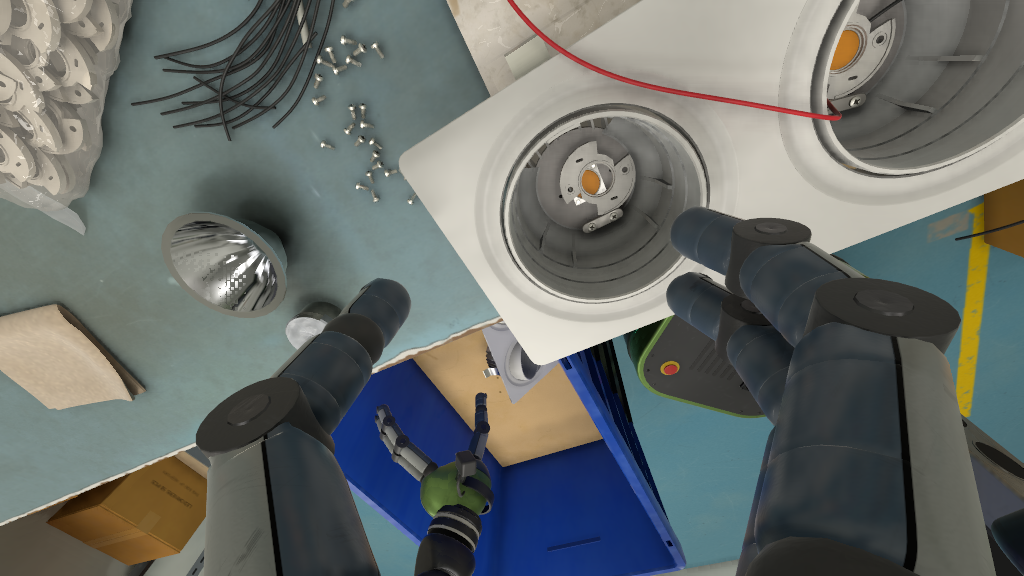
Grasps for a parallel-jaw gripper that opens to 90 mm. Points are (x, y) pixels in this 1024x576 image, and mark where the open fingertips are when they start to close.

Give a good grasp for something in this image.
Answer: [[200, 191], [304, 298]]

